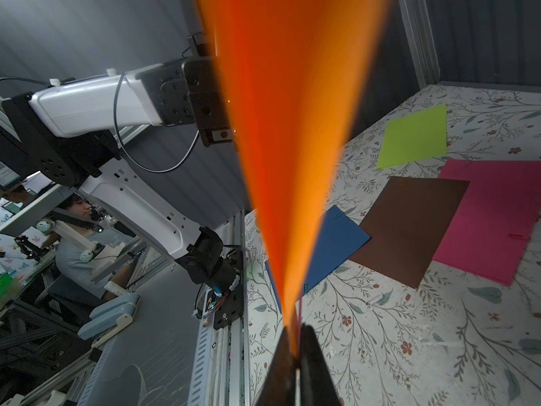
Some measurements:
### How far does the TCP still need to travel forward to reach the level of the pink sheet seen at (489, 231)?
The pink sheet seen at (489, 231) is 217 mm ahead.

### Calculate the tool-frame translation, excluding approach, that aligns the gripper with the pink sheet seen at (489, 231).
Aligning the claw with the pink sheet seen at (489, 231) in the gripper frame takes 261 mm right and 89 mm down.

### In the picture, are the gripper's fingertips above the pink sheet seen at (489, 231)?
No.

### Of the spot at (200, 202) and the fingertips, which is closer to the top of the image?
The spot at (200, 202) is nearer the top of the image than the fingertips.

